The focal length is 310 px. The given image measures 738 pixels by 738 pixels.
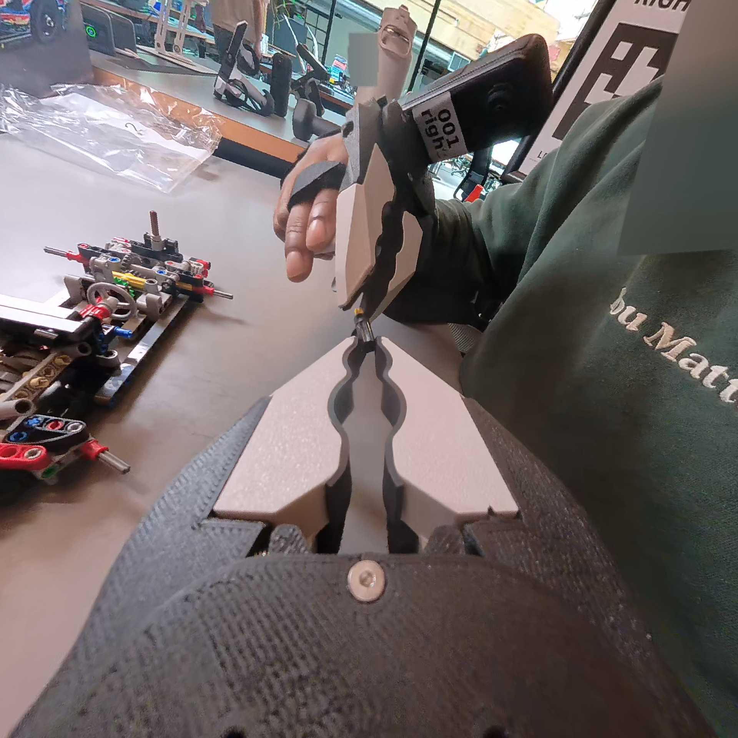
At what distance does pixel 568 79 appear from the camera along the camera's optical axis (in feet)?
1.761

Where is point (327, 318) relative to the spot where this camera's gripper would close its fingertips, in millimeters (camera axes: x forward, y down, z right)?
(171, -39, -44)

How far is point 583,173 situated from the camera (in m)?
0.275

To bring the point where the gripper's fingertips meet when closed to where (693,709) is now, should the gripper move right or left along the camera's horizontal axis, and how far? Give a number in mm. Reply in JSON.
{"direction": "right", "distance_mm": 43}

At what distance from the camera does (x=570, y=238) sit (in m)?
0.260

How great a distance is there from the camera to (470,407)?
0.093 meters

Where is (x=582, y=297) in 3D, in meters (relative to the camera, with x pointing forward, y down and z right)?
(0.238, -0.055, 0.164)

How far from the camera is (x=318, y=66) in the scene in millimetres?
1029

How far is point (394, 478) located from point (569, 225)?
11.70 inches

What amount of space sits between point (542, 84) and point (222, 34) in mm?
1099

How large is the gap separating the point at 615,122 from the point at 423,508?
352 millimetres

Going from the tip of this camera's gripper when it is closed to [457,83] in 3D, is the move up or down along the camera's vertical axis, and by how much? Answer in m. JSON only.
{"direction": "up", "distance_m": 0.157}

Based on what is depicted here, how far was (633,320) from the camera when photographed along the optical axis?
0.204 m

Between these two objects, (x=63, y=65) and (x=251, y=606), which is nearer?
(x=251, y=606)

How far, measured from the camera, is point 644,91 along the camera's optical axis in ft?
0.795

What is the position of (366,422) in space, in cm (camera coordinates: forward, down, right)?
(24.0, 4.2, -0.2)

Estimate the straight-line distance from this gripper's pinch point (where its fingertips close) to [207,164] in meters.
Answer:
0.586

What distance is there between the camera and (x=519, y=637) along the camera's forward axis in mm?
44

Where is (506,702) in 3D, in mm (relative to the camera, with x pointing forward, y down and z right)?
(39, 42, 17)

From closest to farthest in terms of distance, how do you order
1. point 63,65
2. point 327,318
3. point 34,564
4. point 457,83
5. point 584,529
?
point 584,529, point 34,564, point 457,83, point 327,318, point 63,65

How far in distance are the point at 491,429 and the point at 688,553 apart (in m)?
0.167

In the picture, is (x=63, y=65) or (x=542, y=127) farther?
(x=542, y=127)

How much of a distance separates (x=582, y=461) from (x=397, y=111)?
0.257 meters

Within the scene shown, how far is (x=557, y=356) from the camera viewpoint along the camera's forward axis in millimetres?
240

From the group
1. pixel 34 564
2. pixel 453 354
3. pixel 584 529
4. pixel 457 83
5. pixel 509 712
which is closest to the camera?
pixel 509 712

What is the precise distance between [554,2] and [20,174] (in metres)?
6.830

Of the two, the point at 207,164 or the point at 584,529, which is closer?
the point at 584,529
